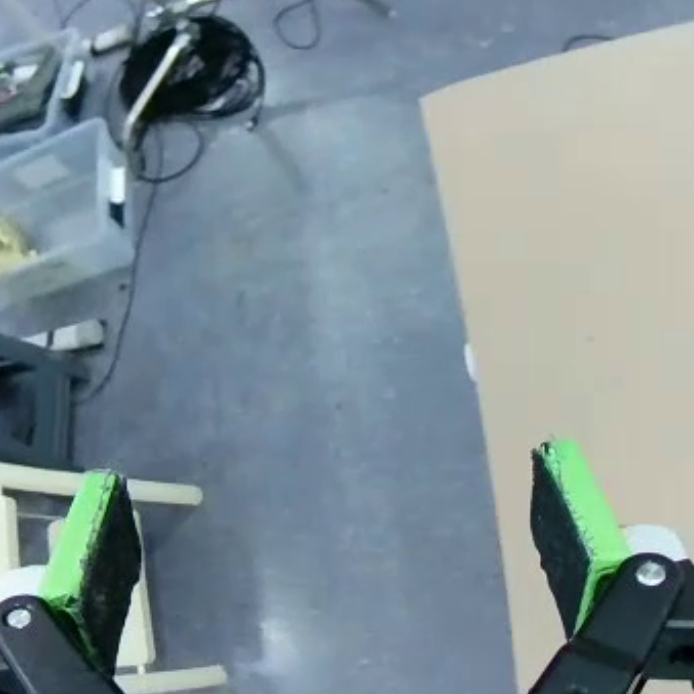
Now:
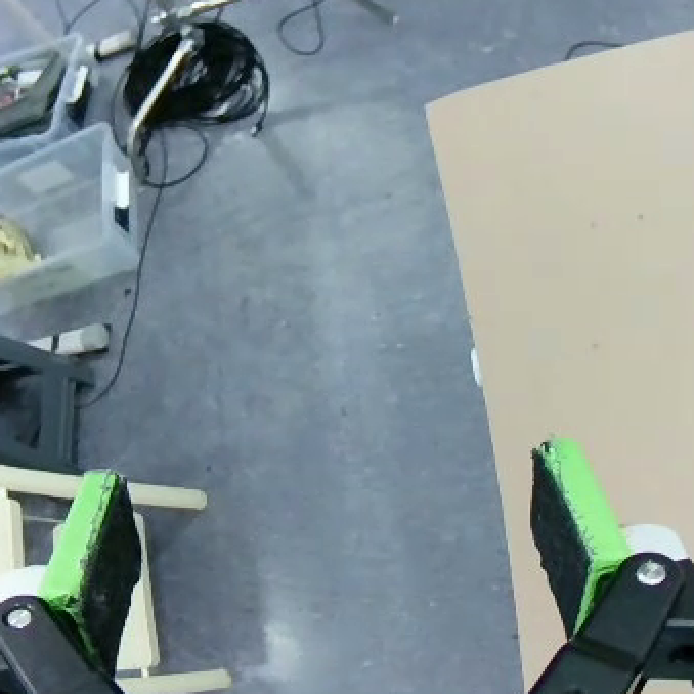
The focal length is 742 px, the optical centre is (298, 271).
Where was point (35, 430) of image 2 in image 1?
[30, 427]
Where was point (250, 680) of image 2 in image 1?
[248, 677]
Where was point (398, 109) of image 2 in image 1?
[393, 103]
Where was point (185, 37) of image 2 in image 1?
[181, 32]
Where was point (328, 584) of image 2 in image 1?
[325, 580]
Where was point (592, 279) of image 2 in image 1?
[588, 274]
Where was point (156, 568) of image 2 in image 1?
[152, 564]
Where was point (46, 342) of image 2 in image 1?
[41, 338]
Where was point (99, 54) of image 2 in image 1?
[95, 49]
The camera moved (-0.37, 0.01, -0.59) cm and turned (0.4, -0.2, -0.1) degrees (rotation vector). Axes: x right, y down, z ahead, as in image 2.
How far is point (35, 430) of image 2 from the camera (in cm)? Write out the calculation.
Match in image 1: (30, 427)
Lens distortion: too large to triangulate
Depth by eye ≈ 158.5 cm
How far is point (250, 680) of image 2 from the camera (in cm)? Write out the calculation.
Match in image 1: (248, 677)
Lens distortion: too large to triangulate
Depth by eye ≈ 130.2 cm
